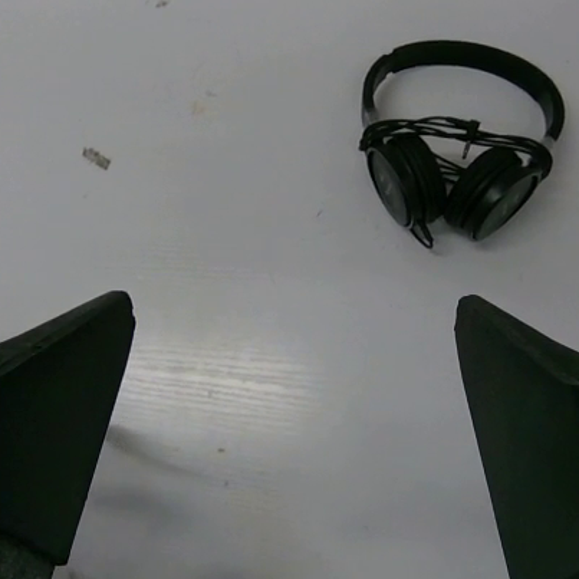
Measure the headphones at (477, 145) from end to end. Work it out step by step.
True span ≈ 13.2 cm
Endpoints: (361, 139), (549, 150)
Span in pixels = √((549 − 361)² + (150 − 139)²) = 188 px
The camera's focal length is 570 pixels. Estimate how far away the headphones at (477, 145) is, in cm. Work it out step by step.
Distance from the camera = focal length × true span ÷ span in pixels = 570 × 13.2 ÷ 188 = 40.0 cm
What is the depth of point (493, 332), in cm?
11.9
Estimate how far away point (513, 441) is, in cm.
10.6
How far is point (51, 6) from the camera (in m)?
0.554
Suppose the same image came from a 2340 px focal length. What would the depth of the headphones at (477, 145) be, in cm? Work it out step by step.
Distance from the camera = focal length × true span ÷ span in pixels = 2340 × 13.2 ÷ 188 = 164.3 cm
